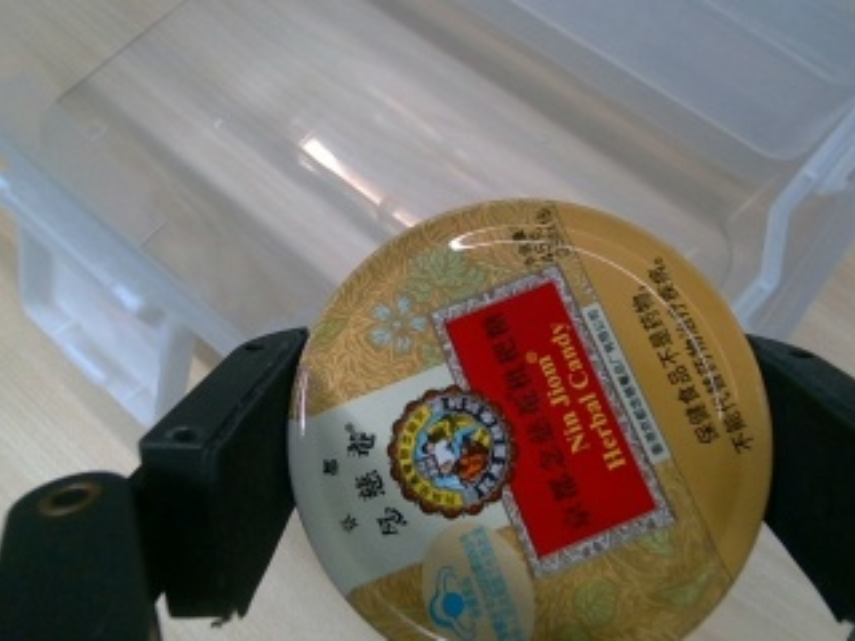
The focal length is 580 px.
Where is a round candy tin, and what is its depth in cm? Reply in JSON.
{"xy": [533, 428], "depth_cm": 7.2}
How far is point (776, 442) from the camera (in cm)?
7.9
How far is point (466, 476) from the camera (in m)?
0.070
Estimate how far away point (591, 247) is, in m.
0.077
